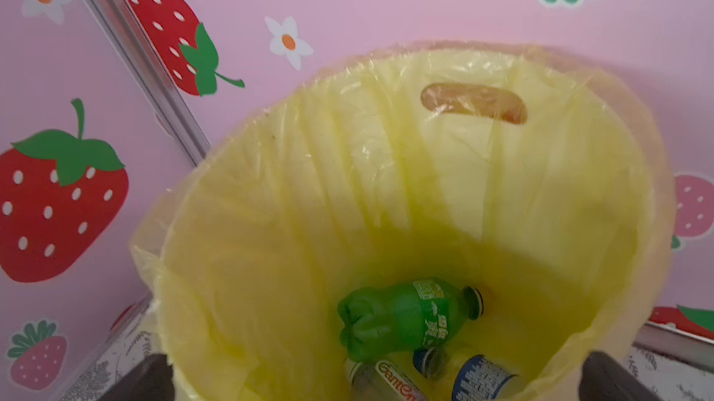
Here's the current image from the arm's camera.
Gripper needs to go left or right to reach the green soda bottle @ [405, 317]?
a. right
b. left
a.
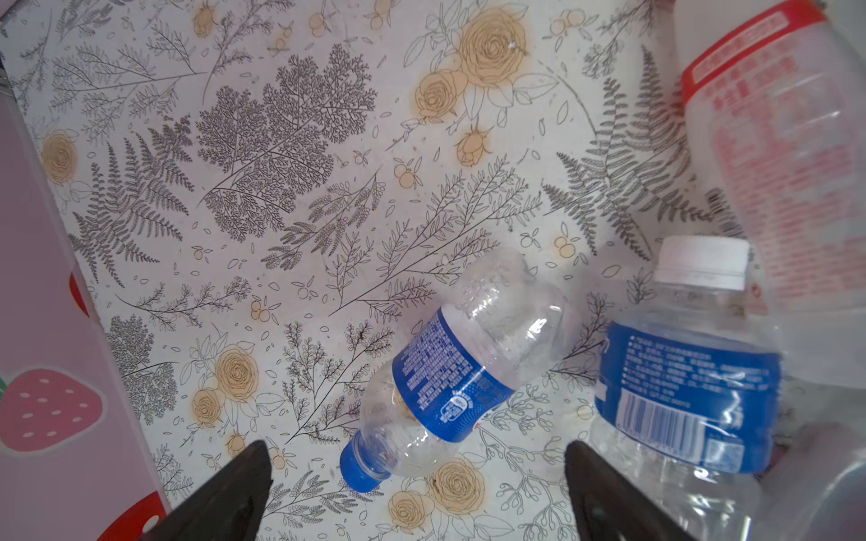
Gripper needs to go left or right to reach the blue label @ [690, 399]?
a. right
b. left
a.
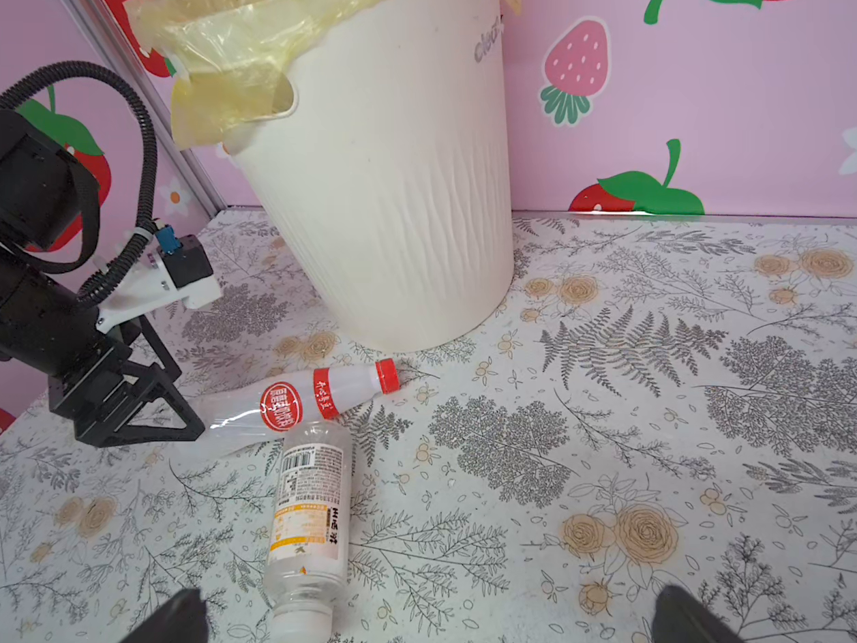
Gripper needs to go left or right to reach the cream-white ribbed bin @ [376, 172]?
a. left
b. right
a.
